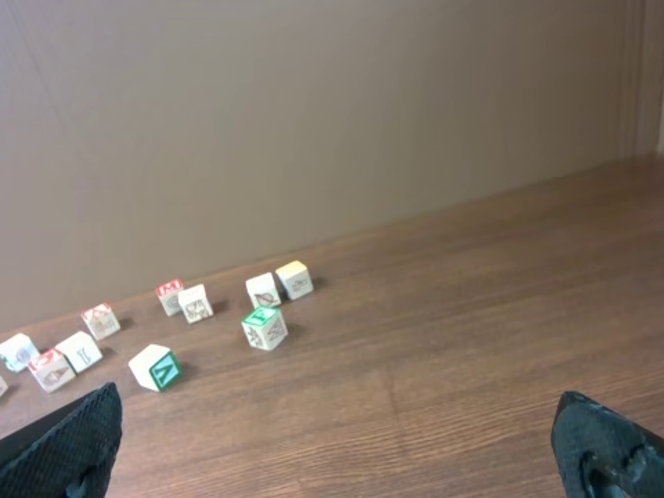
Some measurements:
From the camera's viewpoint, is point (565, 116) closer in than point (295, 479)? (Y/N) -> N
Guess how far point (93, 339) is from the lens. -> 53.7 cm
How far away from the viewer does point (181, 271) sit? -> 63.7 cm
